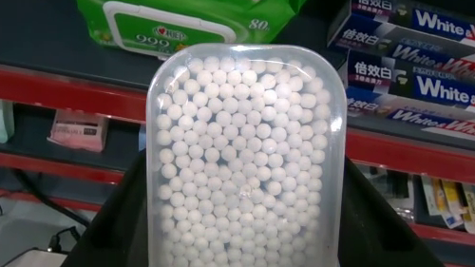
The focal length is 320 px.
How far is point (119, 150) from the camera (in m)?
0.740
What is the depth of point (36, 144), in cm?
72.1
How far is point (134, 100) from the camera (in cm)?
33.8
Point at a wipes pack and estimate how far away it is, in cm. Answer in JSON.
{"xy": [145, 24], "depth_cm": 27.7}
